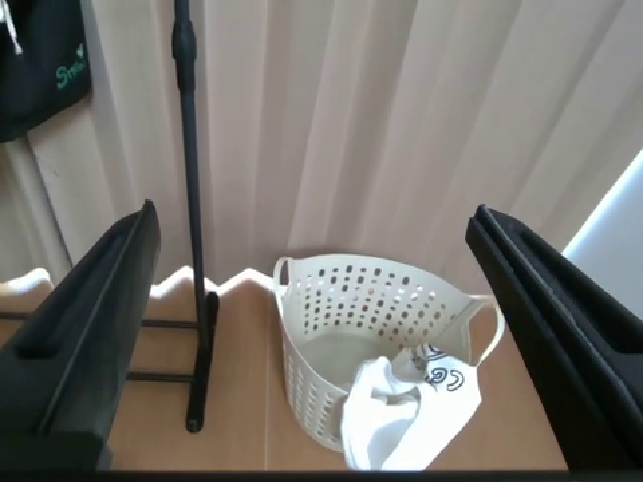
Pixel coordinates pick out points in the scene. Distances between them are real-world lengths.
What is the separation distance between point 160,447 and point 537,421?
0.96 metres

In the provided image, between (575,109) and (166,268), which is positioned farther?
(166,268)

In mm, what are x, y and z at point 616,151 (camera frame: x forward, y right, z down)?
(1093, 701, -212)

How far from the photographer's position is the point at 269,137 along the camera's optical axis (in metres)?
1.03

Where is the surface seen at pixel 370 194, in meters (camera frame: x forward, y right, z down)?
(1.125, 0.123, -0.118)

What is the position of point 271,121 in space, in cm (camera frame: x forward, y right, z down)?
(99.9, -11.6, -27.6)

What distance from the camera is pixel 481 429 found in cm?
114.3

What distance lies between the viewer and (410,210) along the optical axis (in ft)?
3.88

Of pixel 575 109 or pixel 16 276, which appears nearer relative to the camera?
pixel 575 109

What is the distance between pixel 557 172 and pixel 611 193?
168 mm

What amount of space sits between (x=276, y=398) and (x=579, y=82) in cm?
99.6

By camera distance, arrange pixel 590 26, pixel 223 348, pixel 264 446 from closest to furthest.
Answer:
pixel 590 26
pixel 264 446
pixel 223 348

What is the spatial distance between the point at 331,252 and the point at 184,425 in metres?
0.60

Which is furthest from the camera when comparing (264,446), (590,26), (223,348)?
(223,348)

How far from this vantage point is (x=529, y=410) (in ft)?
3.98

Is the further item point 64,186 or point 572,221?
point 572,221

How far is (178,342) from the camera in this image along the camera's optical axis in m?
1.18

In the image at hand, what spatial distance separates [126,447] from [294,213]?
27.03 inches

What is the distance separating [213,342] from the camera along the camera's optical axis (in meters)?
1.18

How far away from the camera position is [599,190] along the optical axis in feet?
3.86

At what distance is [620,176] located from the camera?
114.2cm

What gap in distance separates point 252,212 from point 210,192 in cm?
16.2

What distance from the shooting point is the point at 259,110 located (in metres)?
0.99
